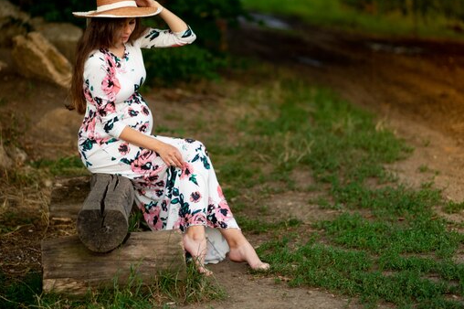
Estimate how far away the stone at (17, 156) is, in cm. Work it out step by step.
Endpoints: (9, 146), (21, 165)
Real span: about 21.2 cm
Span in pixels = sqrt((21 - 9)^2 + (165 - 146)^2) = 22 px
Focal length: about 770 px
Depth = focal length * real span / span in pixels = 770 * 21.2 / 22 = 742.0 cm
